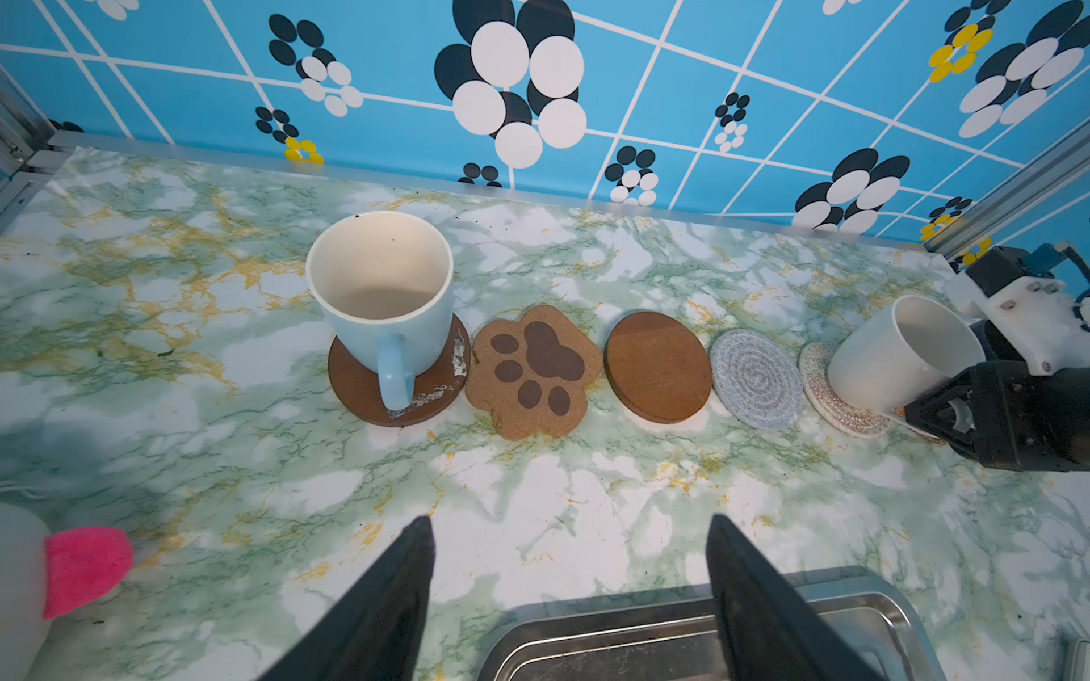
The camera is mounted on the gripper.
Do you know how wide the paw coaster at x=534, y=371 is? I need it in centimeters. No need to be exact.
about 12 cm

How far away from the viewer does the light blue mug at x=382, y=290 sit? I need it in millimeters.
about 296 mm

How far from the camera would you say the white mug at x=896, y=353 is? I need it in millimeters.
about 337 mm

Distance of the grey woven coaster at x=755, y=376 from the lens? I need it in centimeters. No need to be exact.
about 40 cm

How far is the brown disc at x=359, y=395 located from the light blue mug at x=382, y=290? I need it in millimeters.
about 82 mm

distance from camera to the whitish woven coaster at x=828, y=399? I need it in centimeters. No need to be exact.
about 41 cm

